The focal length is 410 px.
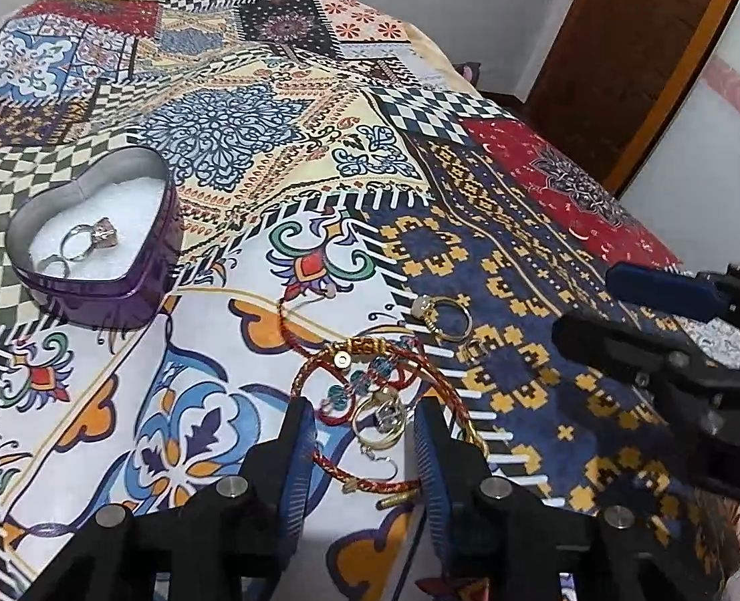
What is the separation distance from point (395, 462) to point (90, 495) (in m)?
0.117

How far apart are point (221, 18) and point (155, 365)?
0.689 m

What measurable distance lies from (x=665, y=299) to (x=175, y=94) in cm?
36.0

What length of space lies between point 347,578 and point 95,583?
0.228 feet

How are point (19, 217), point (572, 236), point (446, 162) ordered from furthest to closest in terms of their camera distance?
point (446, 162) > point (572, 236) > point (19, 217)

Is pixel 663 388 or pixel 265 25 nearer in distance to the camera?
pixel 663 388

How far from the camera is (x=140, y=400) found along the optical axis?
146 millimetres

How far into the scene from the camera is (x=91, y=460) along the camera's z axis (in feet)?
0.413

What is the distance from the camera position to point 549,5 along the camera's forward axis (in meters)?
1.554

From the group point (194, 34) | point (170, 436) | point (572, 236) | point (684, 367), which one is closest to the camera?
point (684, 367)

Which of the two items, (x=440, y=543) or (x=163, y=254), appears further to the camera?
(x=163, y=254)

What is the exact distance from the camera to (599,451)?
0.400 ft

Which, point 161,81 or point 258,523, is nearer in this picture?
point 258,523

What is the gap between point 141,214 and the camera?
0.592ft

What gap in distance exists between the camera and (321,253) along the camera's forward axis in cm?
17.7

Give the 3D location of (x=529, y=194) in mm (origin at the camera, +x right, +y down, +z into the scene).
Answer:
(120, -79, 285)

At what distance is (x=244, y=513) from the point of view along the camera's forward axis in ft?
0.233

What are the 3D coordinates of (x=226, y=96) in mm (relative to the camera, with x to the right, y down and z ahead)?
(-112, -160, 281)

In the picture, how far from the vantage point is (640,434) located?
12.3 cm

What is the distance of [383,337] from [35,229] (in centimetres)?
19.7

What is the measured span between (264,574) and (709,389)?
0.119 meters

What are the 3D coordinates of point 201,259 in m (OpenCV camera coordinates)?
(-0.084, -0.021, 0.193)

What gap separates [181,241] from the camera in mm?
204
